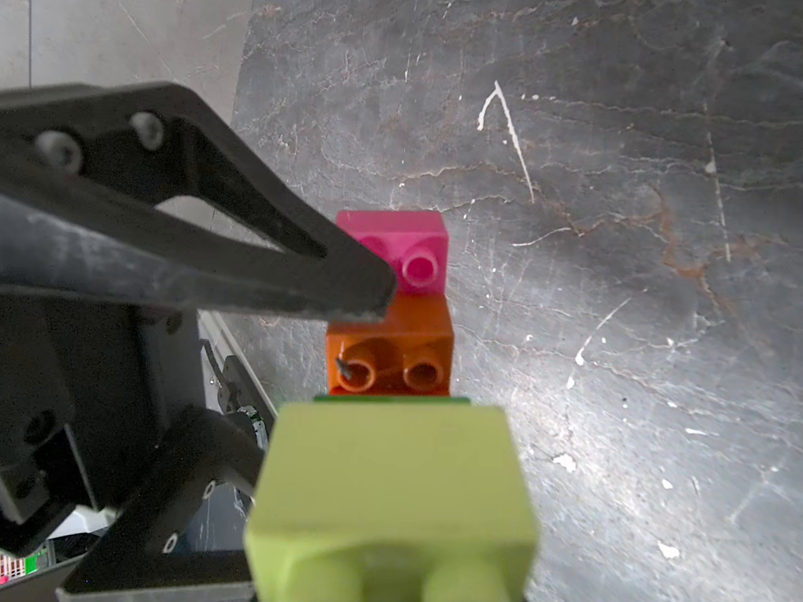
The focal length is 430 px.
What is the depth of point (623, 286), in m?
0.20
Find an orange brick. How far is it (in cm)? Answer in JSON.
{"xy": [395, 356], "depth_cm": 10.1}
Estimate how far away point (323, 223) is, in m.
0.09
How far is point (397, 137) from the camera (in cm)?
29.8
